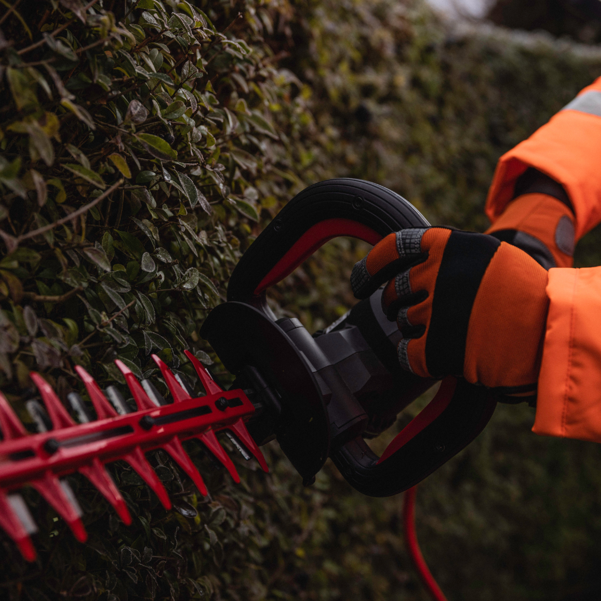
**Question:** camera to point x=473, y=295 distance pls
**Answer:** Estimated at 42.3cm.

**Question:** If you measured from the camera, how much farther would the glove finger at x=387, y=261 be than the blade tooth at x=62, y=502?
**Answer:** 10.8cm behind.

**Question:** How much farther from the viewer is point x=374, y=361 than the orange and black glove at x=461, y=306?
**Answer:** 6.5cm farther.

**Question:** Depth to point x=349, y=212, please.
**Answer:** It's roughly 48.6cm from the lens.

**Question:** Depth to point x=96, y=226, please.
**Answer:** Roughly 48.2cm.

